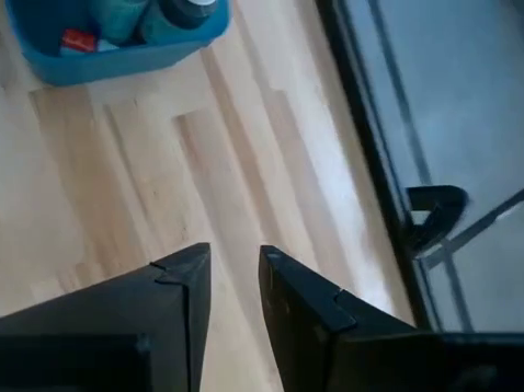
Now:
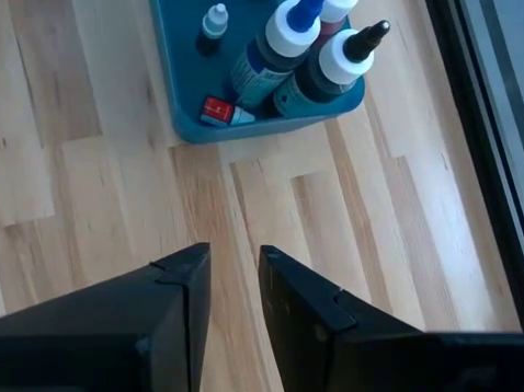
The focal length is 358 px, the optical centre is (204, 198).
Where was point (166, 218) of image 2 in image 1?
[35, 172]
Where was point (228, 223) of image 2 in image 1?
[109, 172]
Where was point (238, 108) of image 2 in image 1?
[103, 41]
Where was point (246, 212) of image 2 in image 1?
[127, 158]
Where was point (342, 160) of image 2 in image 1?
[223, 96]
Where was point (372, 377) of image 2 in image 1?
on the gripper
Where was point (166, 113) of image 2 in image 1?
[19, 51]
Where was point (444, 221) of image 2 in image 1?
[322, 151]
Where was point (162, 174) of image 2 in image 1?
[24, 123]
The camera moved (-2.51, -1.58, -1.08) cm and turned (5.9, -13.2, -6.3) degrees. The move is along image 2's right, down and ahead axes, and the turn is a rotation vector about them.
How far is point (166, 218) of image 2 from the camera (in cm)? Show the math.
Match in image 1: (35, 172)
Lens distortion: small
With the camera's turn undone = (35, 172) rotated by (-5.9, 13.2, 6.3) degrees = (129, 197)
Parallax in x = 129 - 166 = -37 px
Pixels from centre = 129 - 204 = -75 px
Depth = (focal length * move right - pixels from centre * move ahead) / parallax = (358 * (-2.51) - (-75) * (-1.08)) / (-37) = (-898.58 - 81) / (-37) = -979.58 / (-37) = 26.5 cm
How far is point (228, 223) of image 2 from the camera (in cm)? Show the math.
Match in image 1: (109, 172)
Lens distortion: small
With the camera's turn undone = (109, 172) rotated by (-5.9, 13.2, 6.3) degrees = (195, 204)
Parallax in x = 195 - 228 = -33 px
Pixels from centre = 195 - 204 = -9 px
Depth = (focal length * move right - pixels from centre * move ahead) / parallax = (358 * (-2.51) - (-9) * (-1.08)) / (-33) = (-898.58 - 9.72) / (-33) = -908.3 / (-33) = 27.5 cm
